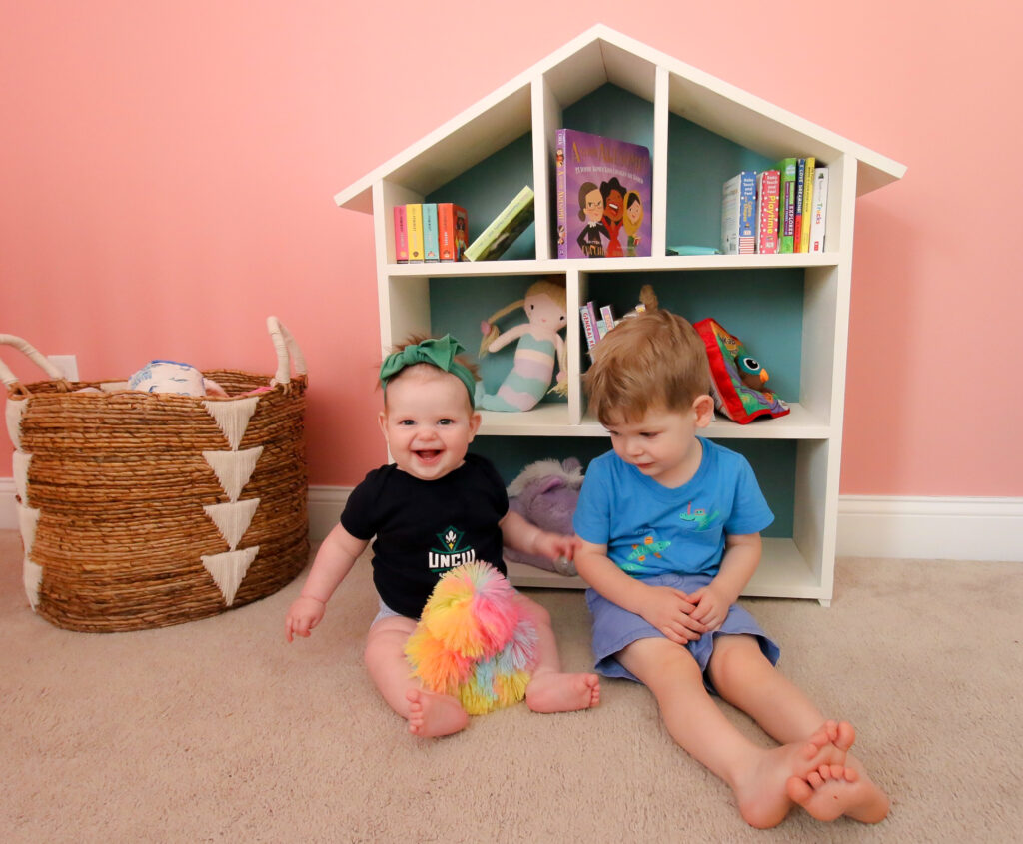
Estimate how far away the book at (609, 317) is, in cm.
128.0
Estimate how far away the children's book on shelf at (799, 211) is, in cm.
122.6
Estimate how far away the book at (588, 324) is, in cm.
128.3
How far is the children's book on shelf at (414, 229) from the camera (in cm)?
126.7
